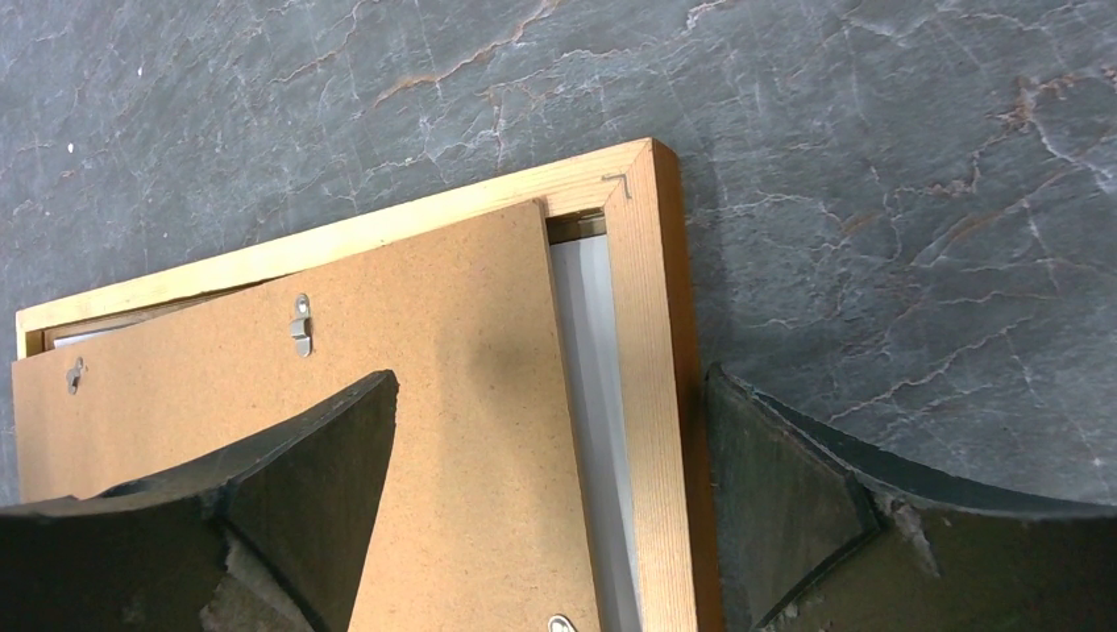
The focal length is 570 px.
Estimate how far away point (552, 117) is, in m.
0.18
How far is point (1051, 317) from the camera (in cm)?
11.8
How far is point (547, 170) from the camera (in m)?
0.16
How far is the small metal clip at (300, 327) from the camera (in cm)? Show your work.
Actual span ≈ 2.4 cm
Endpoints: (299, 295), (301, 356)
Span in pixels = √((301 − 299)² + (356 − 295)²) = 61 px
Distance from the camera = focal length × actual span / span in pixels = 570 × 2.4 / 61 = 22.4 cm
